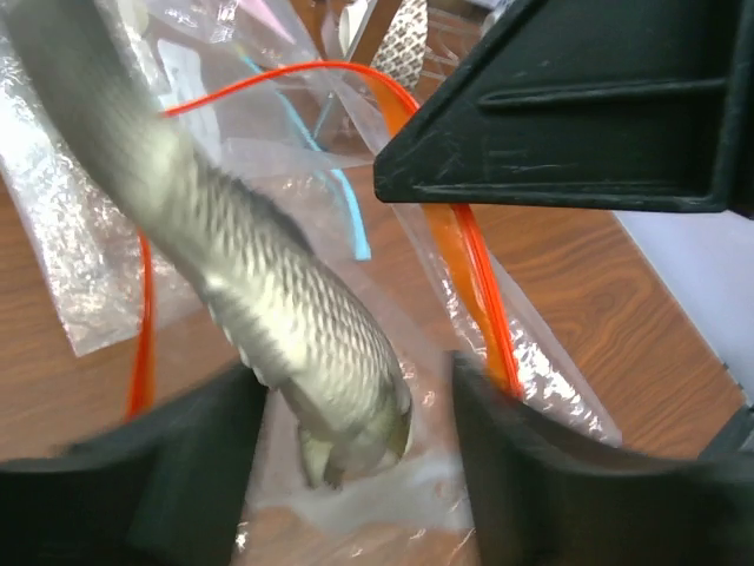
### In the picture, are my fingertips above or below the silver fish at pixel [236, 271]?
below

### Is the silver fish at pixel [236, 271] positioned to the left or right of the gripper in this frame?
left

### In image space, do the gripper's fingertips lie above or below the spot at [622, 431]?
above

